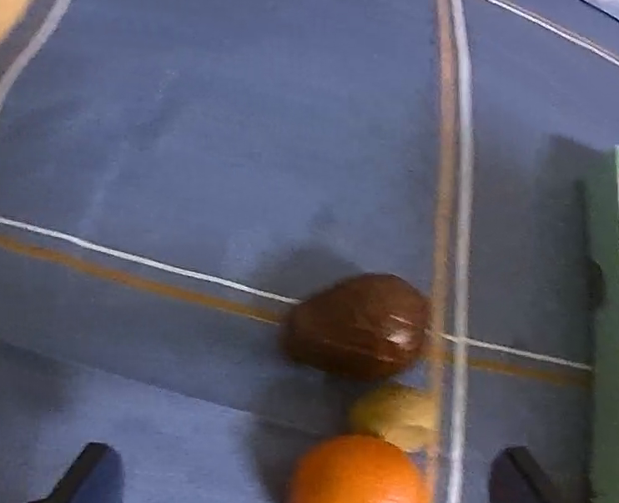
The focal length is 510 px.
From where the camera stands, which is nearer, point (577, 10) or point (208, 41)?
point (208, 41)

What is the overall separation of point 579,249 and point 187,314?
0.174m

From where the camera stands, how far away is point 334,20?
0.775 feet

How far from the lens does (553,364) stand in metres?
0.187

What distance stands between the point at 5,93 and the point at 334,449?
0.622ft

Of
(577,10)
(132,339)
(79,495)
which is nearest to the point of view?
(79,495)

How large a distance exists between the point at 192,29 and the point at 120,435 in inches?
6.86

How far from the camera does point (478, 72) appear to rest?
9.59 inches

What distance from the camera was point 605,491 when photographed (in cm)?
15.3

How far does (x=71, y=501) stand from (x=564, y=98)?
0.949 ft

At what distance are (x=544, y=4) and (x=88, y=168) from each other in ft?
1.015

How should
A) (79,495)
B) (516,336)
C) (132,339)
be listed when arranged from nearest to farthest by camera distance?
(79,495) → (132,339) → (516,336)

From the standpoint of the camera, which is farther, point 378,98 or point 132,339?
point 378,98

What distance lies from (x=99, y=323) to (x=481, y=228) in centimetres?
15.1

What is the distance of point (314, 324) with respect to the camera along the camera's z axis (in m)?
0.149

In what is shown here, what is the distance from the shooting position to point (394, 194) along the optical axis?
0.201 metres

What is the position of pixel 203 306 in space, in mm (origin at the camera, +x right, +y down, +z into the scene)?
(-35, 18, 165)

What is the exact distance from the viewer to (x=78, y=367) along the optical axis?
0.148 meters

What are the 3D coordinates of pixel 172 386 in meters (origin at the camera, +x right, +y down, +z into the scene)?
(-0.043, 0.042, 0.152)

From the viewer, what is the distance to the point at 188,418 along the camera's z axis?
149mm

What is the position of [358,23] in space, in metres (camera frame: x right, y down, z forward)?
(0.024, -0.115, 0.239)

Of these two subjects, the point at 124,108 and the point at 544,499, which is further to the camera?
the point at 124,108

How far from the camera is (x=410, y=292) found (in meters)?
0.153
